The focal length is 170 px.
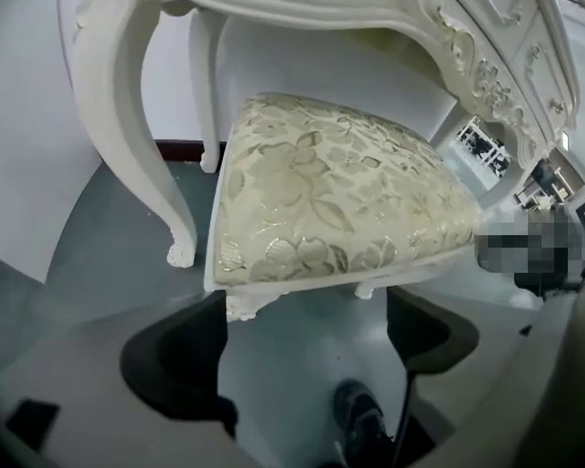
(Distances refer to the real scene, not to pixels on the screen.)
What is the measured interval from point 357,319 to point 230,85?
0.833 meters

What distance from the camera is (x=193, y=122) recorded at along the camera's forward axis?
51.0 centimetres

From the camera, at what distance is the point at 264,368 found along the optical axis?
39.8 cm

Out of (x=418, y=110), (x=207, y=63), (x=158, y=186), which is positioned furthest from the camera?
(x=418, y=110)

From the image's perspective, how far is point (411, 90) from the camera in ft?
1.374

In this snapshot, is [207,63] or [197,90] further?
[197,90]

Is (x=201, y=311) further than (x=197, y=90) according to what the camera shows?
No

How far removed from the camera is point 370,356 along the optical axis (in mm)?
442

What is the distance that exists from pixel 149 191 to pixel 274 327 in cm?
42.4

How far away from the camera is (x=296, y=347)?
0.434 meters

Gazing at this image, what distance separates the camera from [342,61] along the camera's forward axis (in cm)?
36.2

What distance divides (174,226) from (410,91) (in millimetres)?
852

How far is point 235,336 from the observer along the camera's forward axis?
0.422m

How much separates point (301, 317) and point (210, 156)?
0.612m

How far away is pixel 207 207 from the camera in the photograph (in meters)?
0.578

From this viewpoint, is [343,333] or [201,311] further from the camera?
[343,333]

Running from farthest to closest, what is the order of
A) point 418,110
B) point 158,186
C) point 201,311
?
1. point 418,110
2. point 158,186
3. point 201,311

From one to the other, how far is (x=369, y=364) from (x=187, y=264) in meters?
0.591

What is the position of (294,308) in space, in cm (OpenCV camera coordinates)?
(0.3, 21.3, 48.1)

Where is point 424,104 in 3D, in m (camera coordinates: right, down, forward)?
(0.521, -0.505, 0.458)

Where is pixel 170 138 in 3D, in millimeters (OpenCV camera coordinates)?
(-493, -362, 555)

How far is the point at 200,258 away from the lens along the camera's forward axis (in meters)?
0.492

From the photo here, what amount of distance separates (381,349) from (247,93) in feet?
3.011
